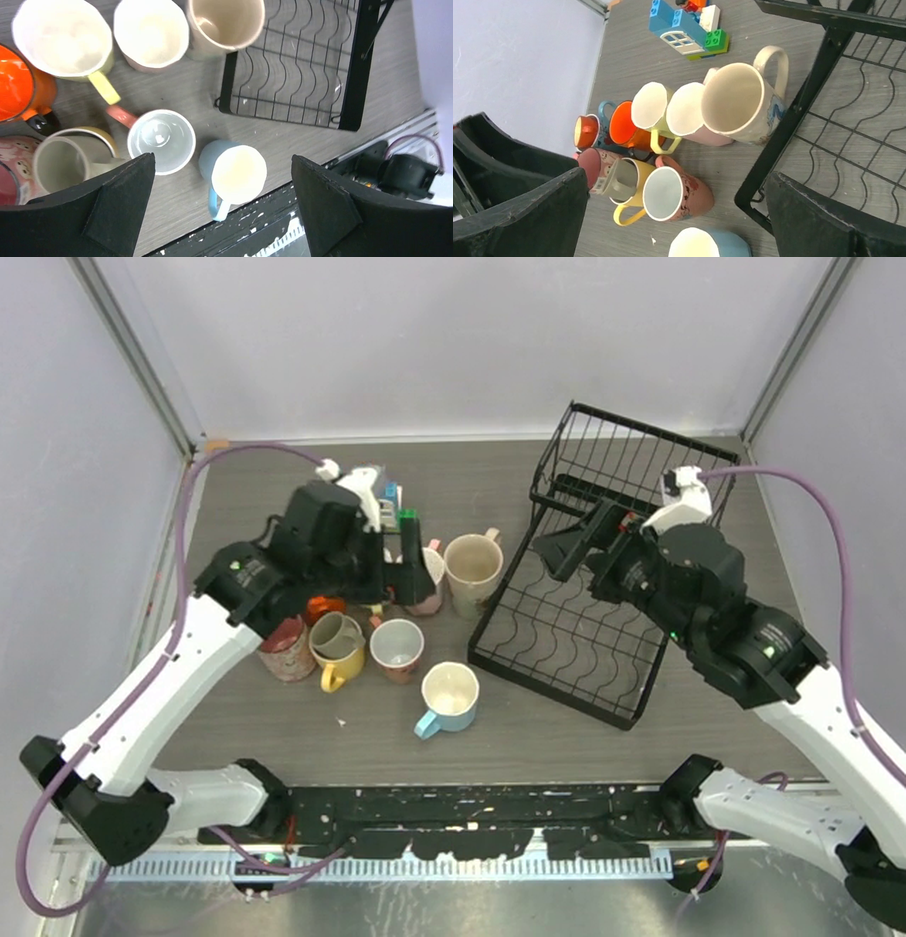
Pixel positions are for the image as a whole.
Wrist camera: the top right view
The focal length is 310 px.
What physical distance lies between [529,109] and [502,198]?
615mm

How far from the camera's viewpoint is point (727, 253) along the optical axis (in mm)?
373

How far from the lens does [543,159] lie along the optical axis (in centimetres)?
34.7

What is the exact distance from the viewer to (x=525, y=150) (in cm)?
33.8

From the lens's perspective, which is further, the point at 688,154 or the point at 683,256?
the point at 688,154

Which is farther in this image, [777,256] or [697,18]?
[697,18]

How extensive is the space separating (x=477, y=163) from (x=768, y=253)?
14.86 inches

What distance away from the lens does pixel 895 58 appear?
15.37 inches

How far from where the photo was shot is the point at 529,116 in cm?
80.1

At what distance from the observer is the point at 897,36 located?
0.628 ft

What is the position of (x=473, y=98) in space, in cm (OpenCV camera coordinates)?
(-47.6, -6.8, 70.4)

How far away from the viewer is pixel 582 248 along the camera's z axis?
0.695m

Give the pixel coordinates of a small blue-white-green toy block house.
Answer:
(686, 28)

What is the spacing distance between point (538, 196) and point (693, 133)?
0.339 m

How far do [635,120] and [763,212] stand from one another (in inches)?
9.92

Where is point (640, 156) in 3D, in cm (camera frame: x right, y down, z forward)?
(-8.1, 5.8, 63.5)

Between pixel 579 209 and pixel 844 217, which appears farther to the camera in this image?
pixel 579 209

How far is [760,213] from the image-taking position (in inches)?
16.64
